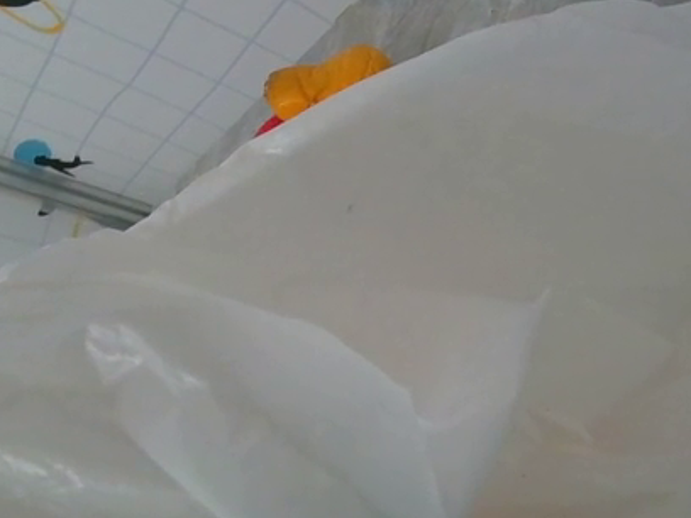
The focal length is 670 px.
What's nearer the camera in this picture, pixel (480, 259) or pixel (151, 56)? pixel (480, 259)
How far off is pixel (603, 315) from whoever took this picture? around 23.3 centimeters
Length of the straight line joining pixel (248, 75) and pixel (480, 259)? around 51.4 centimeters
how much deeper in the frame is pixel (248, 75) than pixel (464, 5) around 27.3 centimeters
